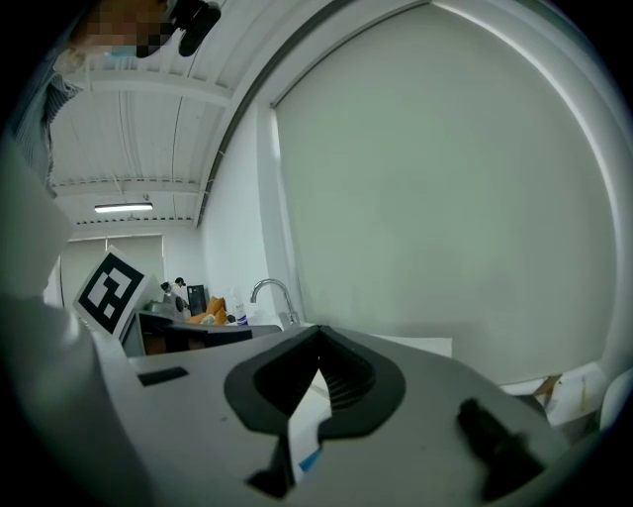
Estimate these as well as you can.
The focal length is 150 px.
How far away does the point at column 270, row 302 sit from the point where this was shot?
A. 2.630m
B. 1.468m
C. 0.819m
C

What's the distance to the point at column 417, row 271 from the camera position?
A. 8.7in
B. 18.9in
B

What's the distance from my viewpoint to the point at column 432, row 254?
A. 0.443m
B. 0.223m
A

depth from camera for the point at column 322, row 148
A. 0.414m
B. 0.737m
B

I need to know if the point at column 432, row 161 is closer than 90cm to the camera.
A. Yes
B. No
A

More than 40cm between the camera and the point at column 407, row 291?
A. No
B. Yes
B

